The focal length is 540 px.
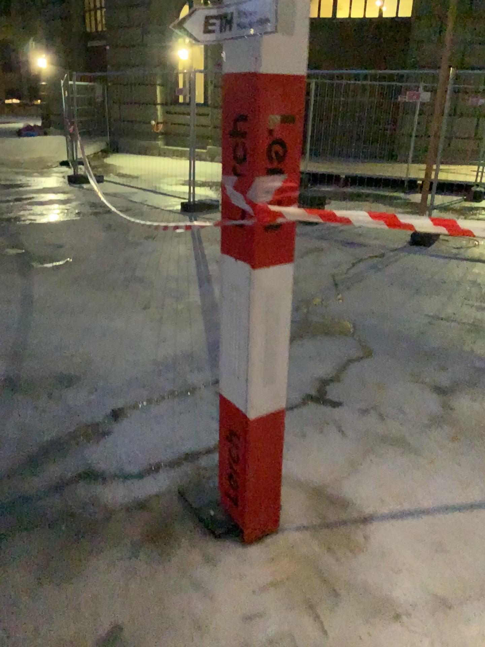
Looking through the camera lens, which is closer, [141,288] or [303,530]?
[303,530]

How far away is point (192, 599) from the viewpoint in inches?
66.6

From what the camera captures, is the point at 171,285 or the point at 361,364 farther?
the point at 171,285

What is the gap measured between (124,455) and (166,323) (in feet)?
5.38

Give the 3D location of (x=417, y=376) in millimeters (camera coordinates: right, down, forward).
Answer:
(1071, 367, 3279)

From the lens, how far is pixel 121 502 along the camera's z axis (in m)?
2.08

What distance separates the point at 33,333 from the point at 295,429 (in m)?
1.97

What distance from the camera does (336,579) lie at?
1.80m

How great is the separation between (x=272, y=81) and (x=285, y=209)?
329 millimetres

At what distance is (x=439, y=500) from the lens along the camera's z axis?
2.20 meters

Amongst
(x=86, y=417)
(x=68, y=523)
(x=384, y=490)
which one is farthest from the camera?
(x=86, y=417)

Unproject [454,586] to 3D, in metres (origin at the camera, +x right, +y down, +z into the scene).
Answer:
(0.72, 0.91, 1.80)

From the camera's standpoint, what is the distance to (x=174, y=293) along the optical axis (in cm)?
462

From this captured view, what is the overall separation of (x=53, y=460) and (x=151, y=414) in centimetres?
55

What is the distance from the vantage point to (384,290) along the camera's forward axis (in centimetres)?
491

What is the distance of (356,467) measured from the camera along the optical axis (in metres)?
2.39

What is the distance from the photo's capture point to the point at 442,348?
3.70 metres

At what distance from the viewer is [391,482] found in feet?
7.54

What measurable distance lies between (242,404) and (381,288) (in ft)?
11.8

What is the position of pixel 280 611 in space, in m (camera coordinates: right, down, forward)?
(0.12, 0.91, 1.66)

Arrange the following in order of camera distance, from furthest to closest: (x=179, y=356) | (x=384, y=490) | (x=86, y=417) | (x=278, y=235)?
(x=179, y=356) > (x=86, y=417) > (x=384, y=490) > (x=278, y=235)

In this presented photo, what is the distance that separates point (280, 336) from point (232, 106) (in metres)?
0.67

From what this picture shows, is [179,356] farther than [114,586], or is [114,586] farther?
[179,356]
